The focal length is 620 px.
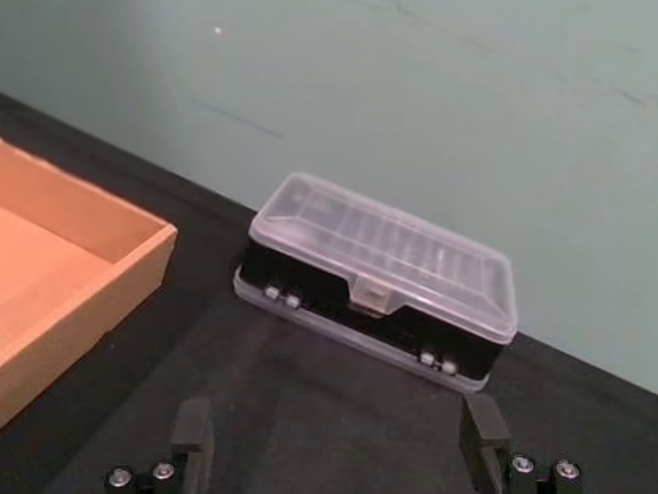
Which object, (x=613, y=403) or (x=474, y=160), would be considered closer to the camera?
(x=613, y=403)

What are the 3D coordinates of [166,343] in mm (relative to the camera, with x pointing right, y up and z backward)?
(-80, -47, -307)

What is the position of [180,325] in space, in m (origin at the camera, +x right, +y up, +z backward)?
(-0.077, -0.041, -0.321)

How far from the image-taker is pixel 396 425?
0.32 m

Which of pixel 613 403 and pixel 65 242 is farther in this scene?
pixel 613 403

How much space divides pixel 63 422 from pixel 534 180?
0.53 metres

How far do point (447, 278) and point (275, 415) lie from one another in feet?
0.41

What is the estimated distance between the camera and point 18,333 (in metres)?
0.27

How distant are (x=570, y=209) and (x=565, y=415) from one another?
322mm

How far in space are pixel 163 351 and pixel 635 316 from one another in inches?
21.61

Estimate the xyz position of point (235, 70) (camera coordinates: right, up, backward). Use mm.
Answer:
(-106, 201, -688)

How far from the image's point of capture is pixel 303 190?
39.1 cm

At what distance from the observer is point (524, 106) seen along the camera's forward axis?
0.62m

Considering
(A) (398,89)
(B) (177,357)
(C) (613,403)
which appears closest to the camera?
(B) (177,357)

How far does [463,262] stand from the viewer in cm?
38.0

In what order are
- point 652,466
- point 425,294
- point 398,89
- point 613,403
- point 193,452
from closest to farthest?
point 193,452 < point 425,294 < point 652,466 < point 613,403 < point 398,89

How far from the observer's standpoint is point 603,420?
1.267 feet

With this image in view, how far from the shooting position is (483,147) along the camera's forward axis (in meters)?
0.65

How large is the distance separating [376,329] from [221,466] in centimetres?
12.1

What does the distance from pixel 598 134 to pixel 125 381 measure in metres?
0.51

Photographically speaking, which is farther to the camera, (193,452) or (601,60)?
(601,60)

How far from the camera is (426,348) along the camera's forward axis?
346mm

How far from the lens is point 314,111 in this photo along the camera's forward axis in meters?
0.68
